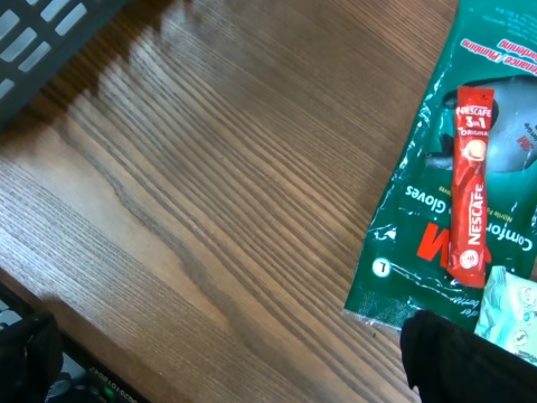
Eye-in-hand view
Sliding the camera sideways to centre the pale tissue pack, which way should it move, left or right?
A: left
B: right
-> B: right
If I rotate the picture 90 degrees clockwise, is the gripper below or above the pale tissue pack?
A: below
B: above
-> B: above
